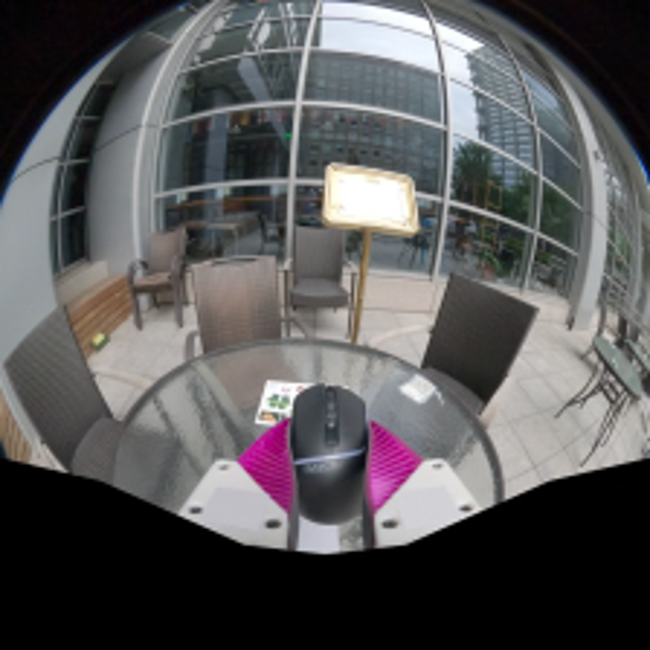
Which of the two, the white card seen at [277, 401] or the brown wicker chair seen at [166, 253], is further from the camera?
The brown wicker chair
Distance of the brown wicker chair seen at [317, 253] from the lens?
2.542 m
